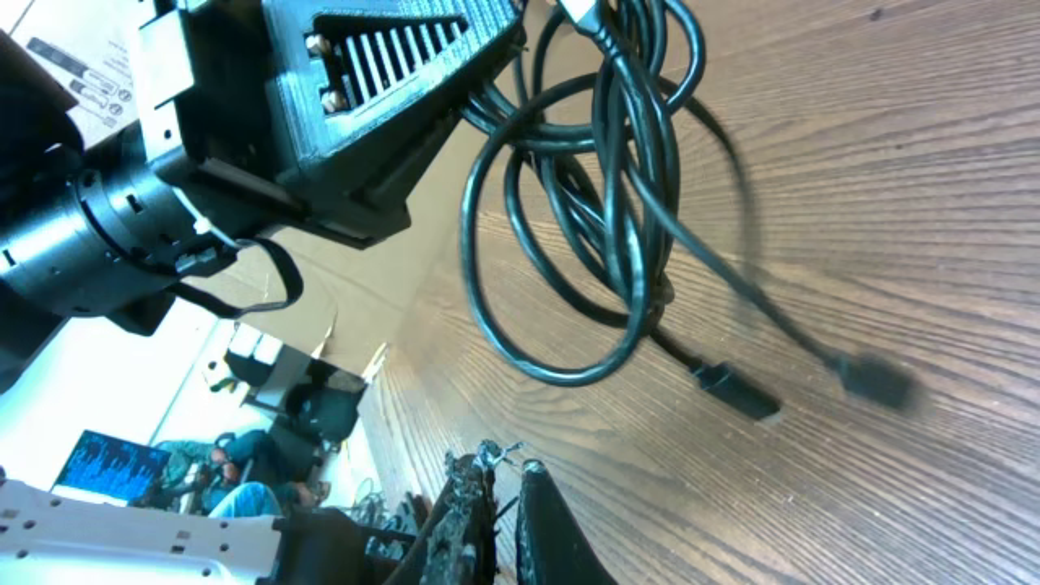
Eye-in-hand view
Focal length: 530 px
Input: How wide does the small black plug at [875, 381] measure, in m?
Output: 0.023 m or so.
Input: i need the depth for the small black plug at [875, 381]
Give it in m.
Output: 0.277 m from the camera.
